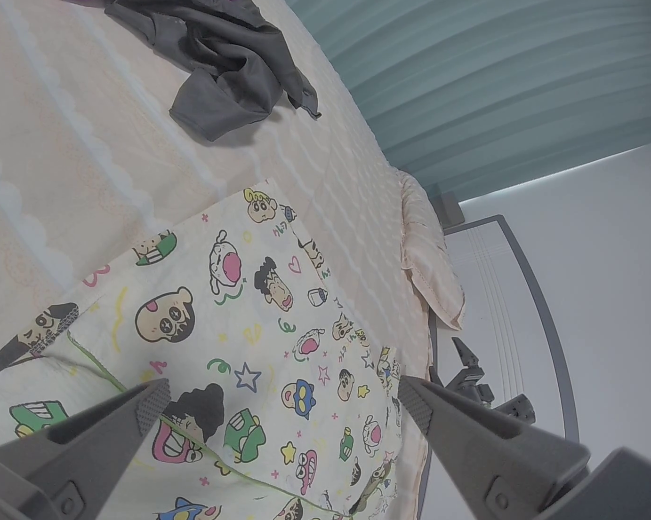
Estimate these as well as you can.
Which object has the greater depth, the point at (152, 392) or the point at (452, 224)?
That would be the point at (452, 224).

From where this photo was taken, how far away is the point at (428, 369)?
The point at (428, 369) sits about 29.8 in away.

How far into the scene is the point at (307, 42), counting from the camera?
It's about 27.6 in away.

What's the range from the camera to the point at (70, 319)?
The depth is 3.6 in.

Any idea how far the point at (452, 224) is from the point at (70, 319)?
Best guess: 60.5 in.

